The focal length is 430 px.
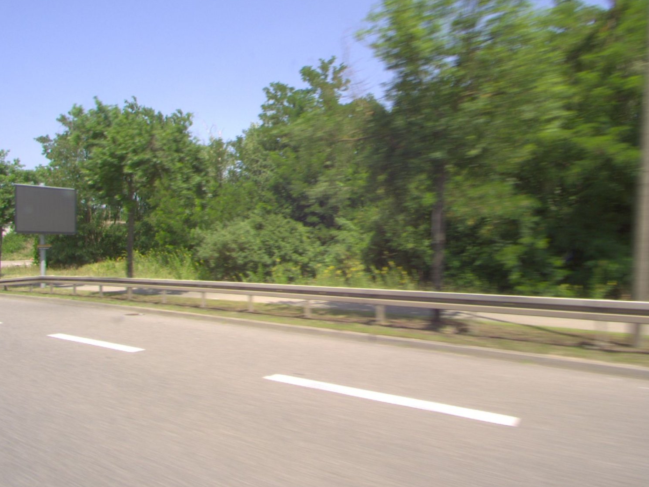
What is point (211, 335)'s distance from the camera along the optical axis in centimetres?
877

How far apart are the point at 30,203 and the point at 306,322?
17193 mm

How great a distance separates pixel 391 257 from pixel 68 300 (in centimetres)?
1221

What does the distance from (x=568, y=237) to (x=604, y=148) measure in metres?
3.41

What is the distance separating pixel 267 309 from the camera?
11839 millimetres

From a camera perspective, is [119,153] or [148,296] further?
[148,296]

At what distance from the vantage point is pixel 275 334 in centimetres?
892

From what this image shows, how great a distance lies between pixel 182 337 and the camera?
8.46 metres

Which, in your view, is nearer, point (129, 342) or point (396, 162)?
point (129, 342)

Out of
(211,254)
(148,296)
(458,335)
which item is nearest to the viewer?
(458,335)

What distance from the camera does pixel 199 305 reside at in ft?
42.1

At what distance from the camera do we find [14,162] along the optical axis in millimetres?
23267

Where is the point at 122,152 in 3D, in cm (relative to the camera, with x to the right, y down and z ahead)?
(-666, -287, 1430)

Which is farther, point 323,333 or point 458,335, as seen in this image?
point 323,333

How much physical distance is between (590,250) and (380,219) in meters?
7.03

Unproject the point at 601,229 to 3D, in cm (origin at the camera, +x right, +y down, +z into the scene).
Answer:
(813, -40, 1243)

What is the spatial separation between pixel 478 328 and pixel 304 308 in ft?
16.6

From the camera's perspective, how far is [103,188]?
16.3 m

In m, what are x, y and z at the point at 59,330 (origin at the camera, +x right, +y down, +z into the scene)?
(-5.82, 1.83, 9.44)

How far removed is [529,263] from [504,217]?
1629 millimetres

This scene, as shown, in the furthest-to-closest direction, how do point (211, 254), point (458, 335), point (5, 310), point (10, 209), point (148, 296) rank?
point (10, 209), point (211, 254), point (148, 296), point (5, 310), point (458, 335)

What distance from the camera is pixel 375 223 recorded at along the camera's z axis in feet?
53.8

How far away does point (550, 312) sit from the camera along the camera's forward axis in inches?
262
